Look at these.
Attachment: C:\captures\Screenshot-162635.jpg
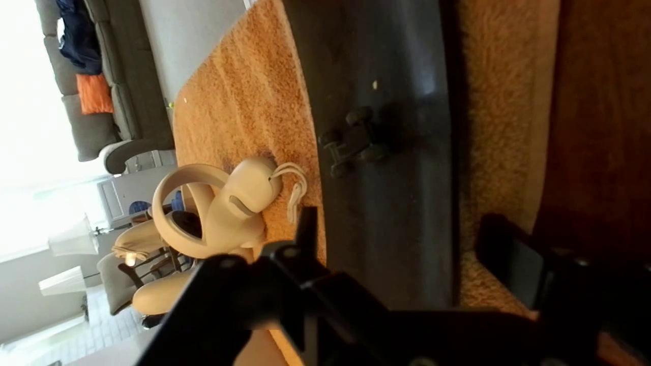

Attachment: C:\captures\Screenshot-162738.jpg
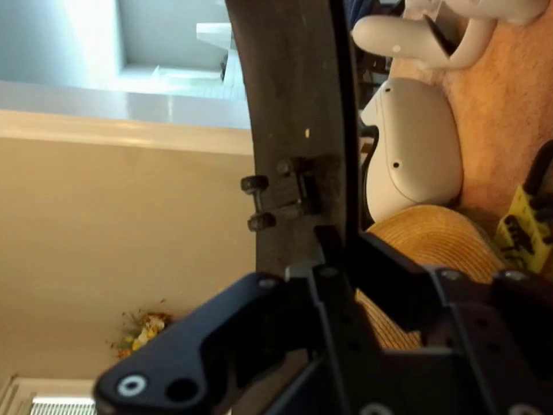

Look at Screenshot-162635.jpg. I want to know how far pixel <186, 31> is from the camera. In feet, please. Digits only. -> 10.4
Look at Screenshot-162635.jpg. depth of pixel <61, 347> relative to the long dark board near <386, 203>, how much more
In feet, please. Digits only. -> 11.1
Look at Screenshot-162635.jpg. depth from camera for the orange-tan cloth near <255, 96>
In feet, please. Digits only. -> 1.0
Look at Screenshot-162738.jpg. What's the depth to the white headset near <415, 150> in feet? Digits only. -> 1.5
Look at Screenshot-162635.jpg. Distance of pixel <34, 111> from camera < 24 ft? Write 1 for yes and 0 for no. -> 1
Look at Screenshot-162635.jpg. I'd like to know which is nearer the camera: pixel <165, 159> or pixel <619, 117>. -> pixel <619, 117>
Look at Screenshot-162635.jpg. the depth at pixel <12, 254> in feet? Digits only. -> 12.6
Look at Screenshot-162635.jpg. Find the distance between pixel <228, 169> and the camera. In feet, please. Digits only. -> 1.4
